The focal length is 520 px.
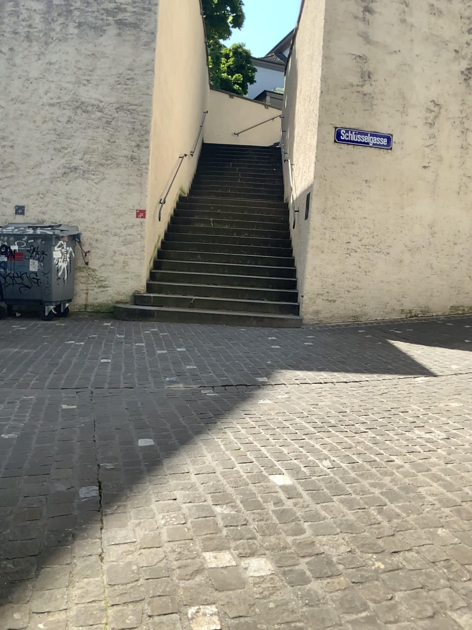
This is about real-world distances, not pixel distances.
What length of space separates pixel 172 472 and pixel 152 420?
2.72 feet

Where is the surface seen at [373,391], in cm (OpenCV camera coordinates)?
(107, 61, 411)

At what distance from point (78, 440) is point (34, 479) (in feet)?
1.68

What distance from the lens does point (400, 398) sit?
3873 mm

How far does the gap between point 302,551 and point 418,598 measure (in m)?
0.39

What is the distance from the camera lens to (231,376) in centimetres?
455

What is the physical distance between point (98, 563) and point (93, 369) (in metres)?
3.06

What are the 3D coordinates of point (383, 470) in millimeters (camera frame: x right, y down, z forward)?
(713, 763, 2541)

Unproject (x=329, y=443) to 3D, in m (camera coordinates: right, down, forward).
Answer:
(0.51, 0.72, 2.90)

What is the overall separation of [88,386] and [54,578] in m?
2.50

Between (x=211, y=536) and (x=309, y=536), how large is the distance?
0.36m

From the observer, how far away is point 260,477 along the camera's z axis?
2.40 metres

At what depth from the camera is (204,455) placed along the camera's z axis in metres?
2.64

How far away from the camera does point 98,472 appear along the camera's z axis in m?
2.36

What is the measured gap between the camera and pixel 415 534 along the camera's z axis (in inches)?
77.7

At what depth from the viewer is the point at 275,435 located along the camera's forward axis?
118 inches

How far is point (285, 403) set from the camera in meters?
3.71

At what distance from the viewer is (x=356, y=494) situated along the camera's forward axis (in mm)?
2264
